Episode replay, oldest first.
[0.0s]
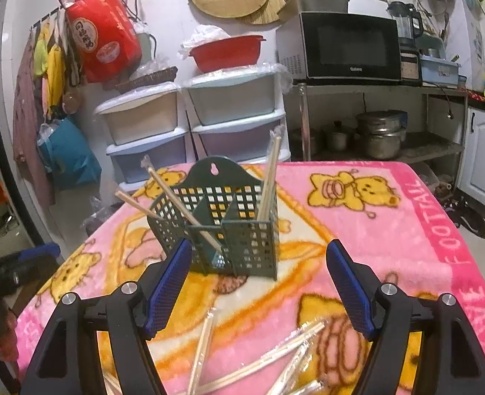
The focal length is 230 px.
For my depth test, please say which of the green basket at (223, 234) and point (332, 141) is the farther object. point (332, 141)
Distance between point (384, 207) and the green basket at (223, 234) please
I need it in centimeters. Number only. 33.0
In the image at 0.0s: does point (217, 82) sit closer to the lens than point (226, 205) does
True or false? false
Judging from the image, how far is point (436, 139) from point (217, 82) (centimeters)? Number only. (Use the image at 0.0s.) 142.6
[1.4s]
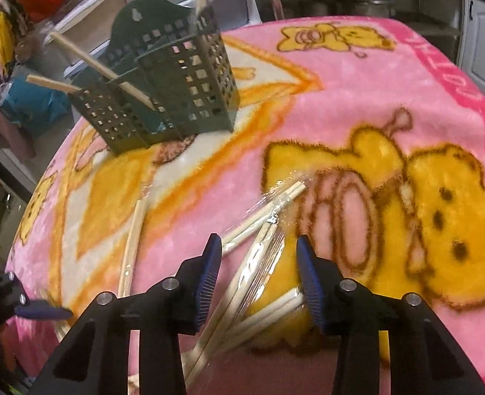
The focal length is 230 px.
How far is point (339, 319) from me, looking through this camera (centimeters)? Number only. 6.5
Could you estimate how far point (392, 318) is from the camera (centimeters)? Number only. 6.1
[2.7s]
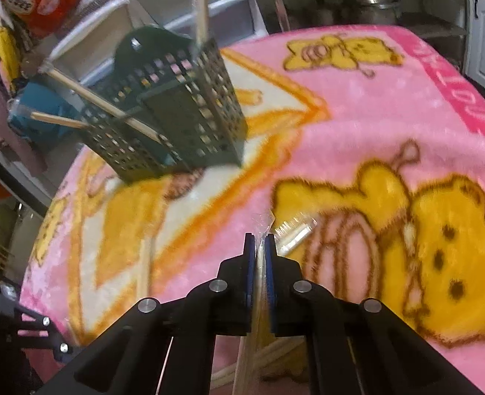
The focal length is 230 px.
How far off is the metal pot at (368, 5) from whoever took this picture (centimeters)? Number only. 50.0
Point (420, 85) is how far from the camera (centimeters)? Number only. 20.5
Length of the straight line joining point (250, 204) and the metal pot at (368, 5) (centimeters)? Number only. 87.9
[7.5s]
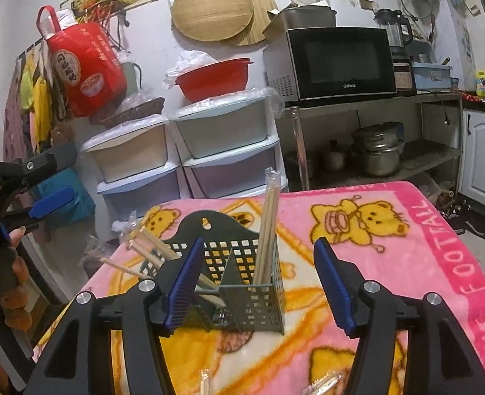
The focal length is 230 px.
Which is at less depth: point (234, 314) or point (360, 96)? point (234, 314)
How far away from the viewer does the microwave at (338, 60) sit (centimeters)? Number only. 62.3
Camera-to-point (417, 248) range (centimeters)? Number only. 31.1
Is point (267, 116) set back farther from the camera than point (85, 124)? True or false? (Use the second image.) false
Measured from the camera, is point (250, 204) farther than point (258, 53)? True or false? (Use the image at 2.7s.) false
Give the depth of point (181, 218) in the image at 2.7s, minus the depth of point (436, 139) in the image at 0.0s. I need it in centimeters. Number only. -83.8
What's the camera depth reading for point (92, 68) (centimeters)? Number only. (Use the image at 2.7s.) 56.2
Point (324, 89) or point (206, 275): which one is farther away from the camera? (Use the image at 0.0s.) point (324, 89)
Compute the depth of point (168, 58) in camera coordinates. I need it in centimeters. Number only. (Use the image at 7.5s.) 87.3
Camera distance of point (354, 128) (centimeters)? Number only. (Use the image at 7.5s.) 112.8
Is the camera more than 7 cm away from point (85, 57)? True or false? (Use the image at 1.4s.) true
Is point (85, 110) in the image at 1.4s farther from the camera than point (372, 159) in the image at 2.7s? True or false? true
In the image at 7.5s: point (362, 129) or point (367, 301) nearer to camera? point (367, 301)
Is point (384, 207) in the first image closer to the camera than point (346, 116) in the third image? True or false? false
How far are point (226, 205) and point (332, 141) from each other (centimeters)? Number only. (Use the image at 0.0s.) 86.8
